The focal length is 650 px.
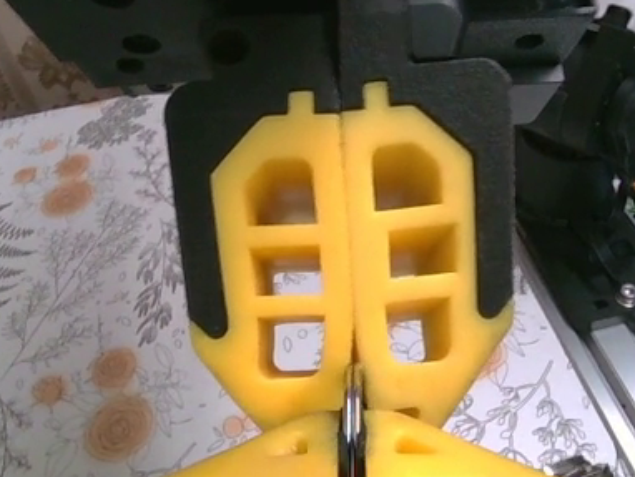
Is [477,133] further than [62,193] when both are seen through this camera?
No

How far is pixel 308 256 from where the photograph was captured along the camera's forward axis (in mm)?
102

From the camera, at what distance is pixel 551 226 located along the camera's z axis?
1.357 feet

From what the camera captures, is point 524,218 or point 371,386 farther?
point 524,218

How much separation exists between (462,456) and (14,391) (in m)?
0.381

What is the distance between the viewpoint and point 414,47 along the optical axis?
9.6 centimetres

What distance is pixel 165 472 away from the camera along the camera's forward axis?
34.8 centimetres

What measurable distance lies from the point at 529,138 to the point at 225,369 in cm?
32.3

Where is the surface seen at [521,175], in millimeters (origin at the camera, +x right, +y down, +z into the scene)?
(127, -39, 398)

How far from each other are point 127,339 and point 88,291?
0.055m

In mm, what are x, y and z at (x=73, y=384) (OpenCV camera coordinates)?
(-145, 87, 393)

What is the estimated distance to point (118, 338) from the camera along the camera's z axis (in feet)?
1.357

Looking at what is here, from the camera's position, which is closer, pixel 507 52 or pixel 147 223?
pixel 507 52

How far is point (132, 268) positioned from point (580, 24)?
0.382 metres

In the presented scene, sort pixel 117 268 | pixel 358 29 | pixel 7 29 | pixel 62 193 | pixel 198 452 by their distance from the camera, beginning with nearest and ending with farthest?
pixel 358 29
pixel 198 452
pixel 117 268
pixel 62 193
pixel 7 29

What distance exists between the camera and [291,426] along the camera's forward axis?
0.281 ft

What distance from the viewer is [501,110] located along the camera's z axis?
97 millimetres

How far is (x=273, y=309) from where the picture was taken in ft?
0.329

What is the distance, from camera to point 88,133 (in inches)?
22.48

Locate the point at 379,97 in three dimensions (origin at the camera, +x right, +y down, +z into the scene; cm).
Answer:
(0.9, -2.1, 9.7)

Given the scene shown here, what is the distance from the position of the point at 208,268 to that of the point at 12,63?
2.042 feet

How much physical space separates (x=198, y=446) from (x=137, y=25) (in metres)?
0.291

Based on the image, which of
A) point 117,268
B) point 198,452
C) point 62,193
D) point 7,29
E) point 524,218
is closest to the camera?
point 198,452
